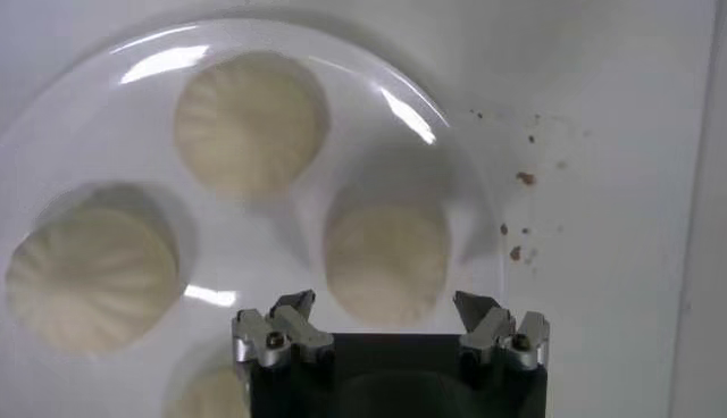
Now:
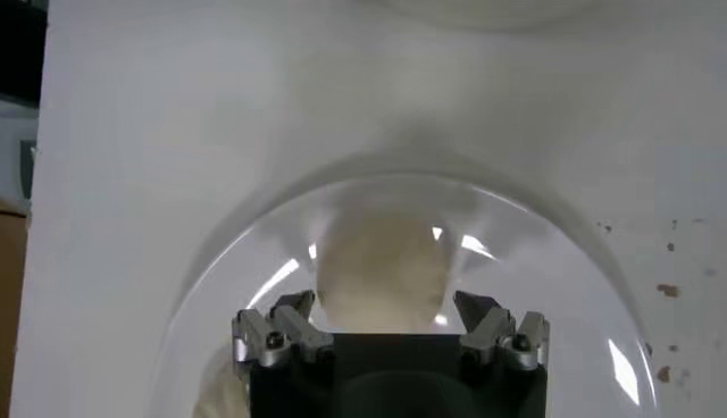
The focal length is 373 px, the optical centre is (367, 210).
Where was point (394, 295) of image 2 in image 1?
[266, 163]
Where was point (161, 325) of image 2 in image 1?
out of view
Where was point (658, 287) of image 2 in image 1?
[517, 175]
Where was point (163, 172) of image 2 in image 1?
out of view
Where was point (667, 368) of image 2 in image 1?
[518, 248]
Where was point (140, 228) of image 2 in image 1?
out of view
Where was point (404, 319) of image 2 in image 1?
[275, 189]
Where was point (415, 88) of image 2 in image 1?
out of view
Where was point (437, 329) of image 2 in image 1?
[309, 201]
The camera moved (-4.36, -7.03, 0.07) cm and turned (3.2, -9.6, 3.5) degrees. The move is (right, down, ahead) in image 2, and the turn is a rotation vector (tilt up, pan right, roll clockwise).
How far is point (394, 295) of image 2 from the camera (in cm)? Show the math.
In image 1: (266, 163)
Lens distortion: small
Corrected for the turn = (266, 163) rotated by (-3.2, 9.6, -3.5) degrees = (329, 189)
Disparity in y = 189 − 295 = -106 px
Pixels from centre = 189 − 210 = -21 px
Depth = (focal length × move down − pixels from centre × move ahead) / disparity = (373 × (-7.03) − (-21) × 0.07) / (-106) = (-2622.19 − (-1.47)) / (-106) = -2620.72 / (-106) = 24.7 cm
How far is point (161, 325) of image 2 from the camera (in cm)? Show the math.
In image 1: out of view, so can't triangulate
Depth by eye ≈ 25.3 cm
